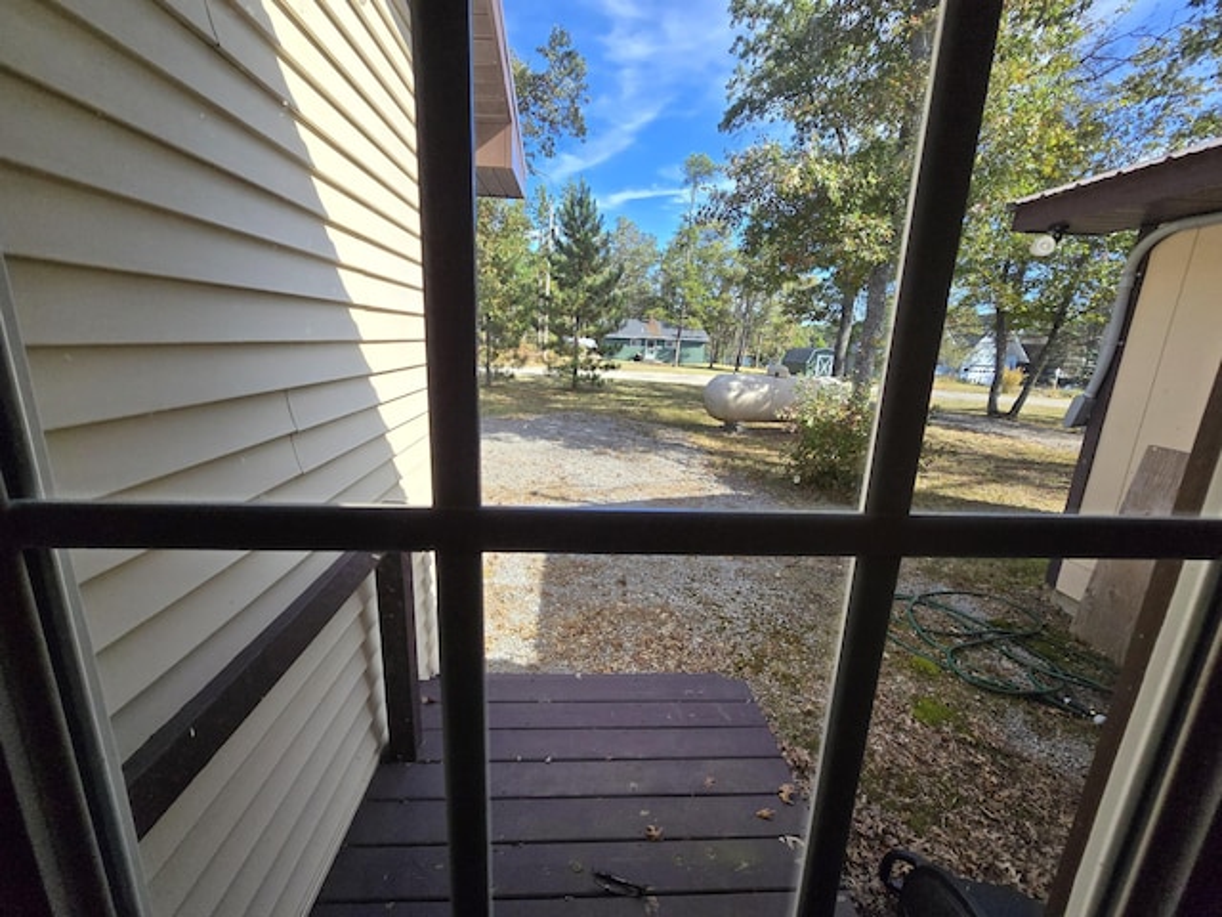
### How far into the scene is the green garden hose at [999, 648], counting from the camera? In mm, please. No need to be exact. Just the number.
3492

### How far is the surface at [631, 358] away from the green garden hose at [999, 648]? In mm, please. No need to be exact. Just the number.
3139

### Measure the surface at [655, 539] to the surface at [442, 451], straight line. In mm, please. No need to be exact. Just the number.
377

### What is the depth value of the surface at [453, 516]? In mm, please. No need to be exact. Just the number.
947

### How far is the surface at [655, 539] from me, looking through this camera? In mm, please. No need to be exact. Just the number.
971

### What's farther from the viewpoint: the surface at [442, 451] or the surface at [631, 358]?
surface at [631, 358]

